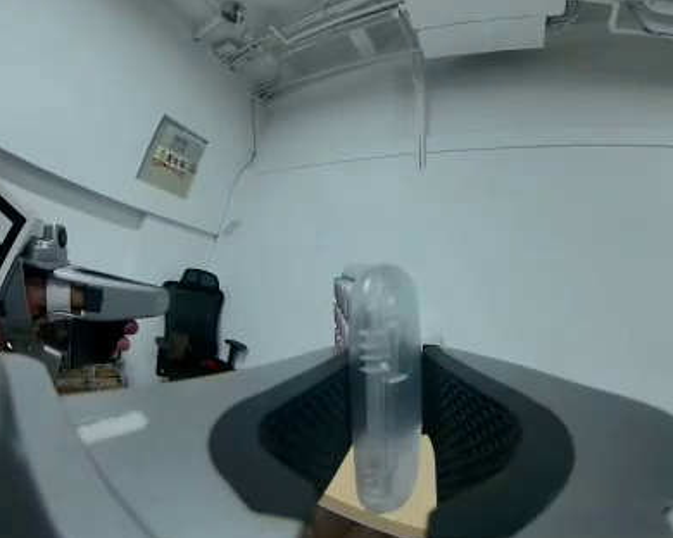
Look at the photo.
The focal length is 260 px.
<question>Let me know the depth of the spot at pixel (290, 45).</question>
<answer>5.7 feet</answer>
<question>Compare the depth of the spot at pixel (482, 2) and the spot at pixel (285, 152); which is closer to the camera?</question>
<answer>the spot at pixel (482, 2)</answer>
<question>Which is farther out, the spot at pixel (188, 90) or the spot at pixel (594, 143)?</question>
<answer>the spot at pixel (188, 90)</answer>
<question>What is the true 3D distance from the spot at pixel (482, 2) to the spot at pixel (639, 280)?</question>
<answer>5.7 feet</answer>
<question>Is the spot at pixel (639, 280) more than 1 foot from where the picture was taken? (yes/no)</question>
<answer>yes</answer>
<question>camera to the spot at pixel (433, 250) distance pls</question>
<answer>4.5 feet</answer>
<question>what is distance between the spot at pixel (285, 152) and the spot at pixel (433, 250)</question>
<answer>5.2 feet</answer>
